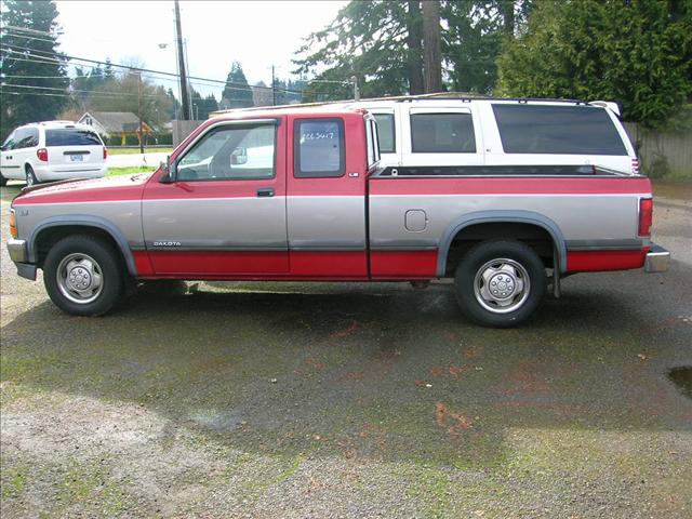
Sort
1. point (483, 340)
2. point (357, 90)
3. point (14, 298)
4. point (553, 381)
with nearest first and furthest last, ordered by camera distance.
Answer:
point (553, 381) < point (483, 340) < point (14, 298) < point (357, 90)

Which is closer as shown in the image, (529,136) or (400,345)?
(400,345)

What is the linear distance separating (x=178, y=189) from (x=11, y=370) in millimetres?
1942

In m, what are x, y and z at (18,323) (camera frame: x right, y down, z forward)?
(-2.99, 0.59, 5.98)

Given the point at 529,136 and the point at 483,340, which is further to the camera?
the point at 529,136

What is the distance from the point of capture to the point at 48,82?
6656 centimetres

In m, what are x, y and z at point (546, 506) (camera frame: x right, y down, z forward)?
(0.94, 1.16, 3.05)

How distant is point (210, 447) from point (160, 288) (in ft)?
12.0

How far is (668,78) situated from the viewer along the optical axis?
16.0 m

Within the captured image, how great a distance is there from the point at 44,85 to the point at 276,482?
72355 millimetres

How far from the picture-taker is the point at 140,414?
4.09m

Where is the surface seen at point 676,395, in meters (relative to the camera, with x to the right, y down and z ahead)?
(2.16, 0.89, 4.27)

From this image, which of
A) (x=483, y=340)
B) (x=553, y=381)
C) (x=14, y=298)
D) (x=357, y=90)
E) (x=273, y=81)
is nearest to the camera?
(x=553, y=381)

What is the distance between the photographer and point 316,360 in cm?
495

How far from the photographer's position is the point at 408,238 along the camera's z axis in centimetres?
537

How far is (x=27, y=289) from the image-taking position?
287 inches

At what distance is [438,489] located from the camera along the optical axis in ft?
10.5

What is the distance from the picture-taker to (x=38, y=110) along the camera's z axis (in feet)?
222

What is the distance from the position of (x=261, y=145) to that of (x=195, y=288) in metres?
2.20

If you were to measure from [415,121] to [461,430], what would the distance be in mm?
5113

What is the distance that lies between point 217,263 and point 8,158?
1463 cm

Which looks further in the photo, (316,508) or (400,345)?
(400,345)

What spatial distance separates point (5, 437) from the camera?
384cm
